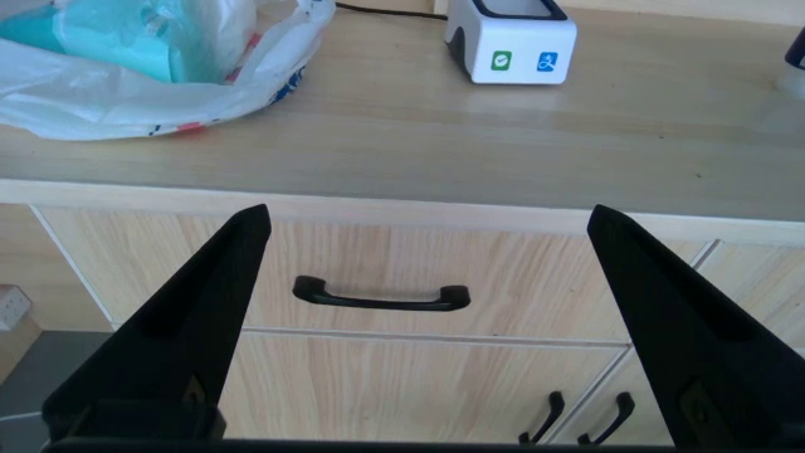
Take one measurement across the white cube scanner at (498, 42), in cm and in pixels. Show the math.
Actual size ≈ 12.4 cm
Edge pixels: (447, 42), (574, 42)
Size in pixels = 574 - 447 = 127 px
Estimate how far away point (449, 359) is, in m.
0.381
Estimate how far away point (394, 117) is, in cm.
32.5
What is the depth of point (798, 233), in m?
0.273
